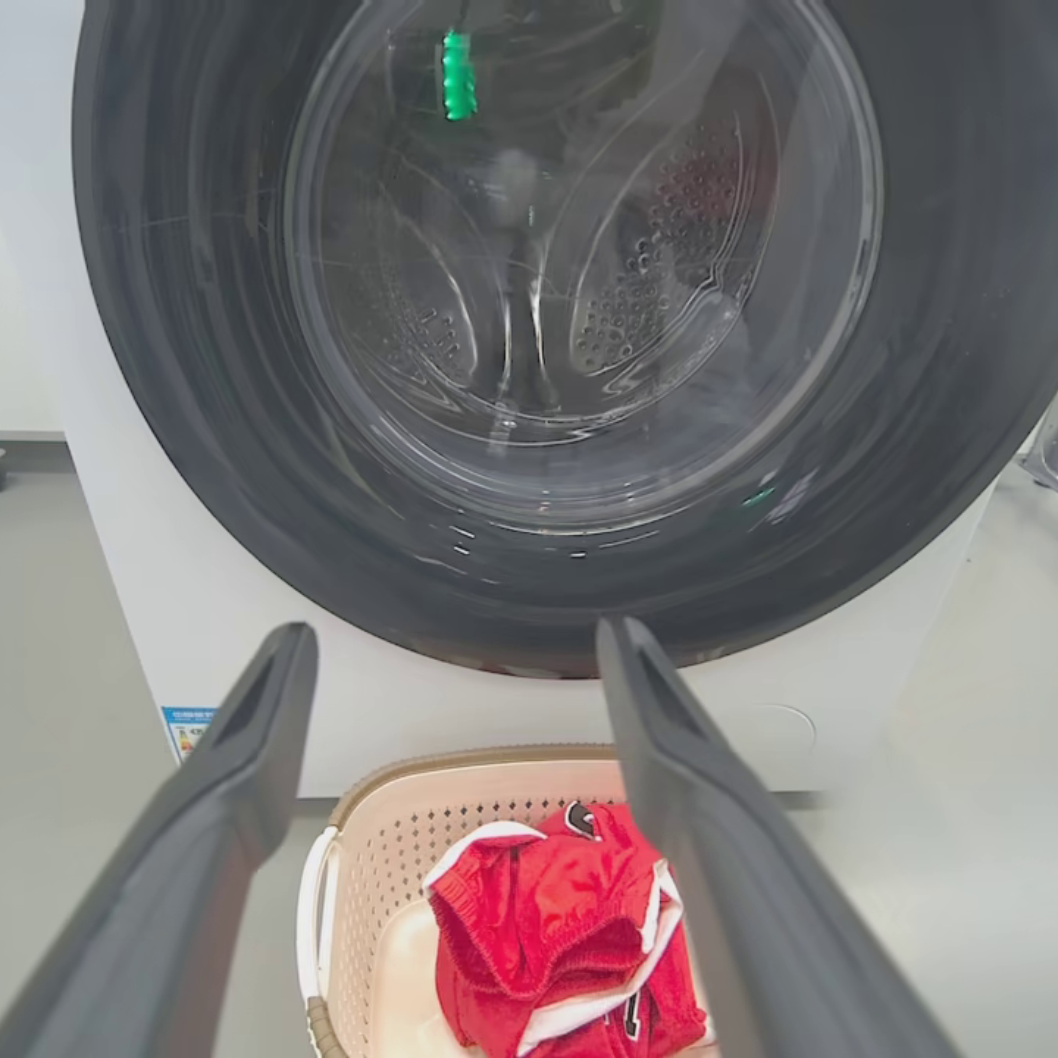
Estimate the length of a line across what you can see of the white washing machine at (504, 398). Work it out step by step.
Real span ≈ 55.3 cm
Endpoints: (58, 398), (1048, 398)
Span in the image = 1048 - 58 = 990 px
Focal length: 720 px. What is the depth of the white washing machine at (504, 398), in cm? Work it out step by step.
Depth = focal length * real span / span in the image = 720 * 55.3 / 990 = 40.2 cm
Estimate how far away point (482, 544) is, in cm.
46.5
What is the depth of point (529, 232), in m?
0.421
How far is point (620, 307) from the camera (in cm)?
44.0
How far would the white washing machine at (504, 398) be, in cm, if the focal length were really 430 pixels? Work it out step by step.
Depth = focal length * real span / span in the image = 430 * 55.3 / 990 = 24.0 cm
